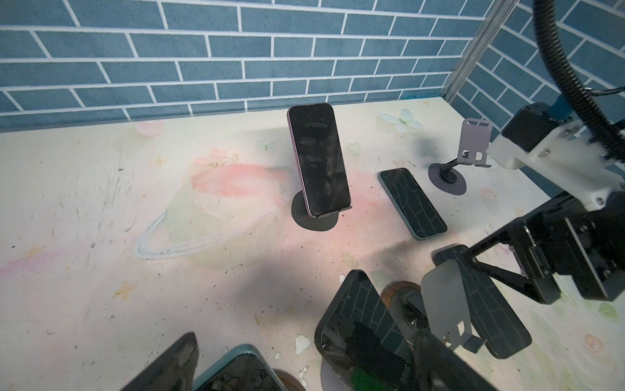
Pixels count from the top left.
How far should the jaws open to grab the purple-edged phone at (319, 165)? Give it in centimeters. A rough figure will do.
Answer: 7
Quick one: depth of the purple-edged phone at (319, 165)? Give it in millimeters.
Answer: 313
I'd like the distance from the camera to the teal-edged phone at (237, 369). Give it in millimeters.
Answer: 135
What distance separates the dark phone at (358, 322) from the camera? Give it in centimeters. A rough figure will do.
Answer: 18
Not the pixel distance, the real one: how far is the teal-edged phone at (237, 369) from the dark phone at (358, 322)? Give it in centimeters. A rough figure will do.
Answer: 10
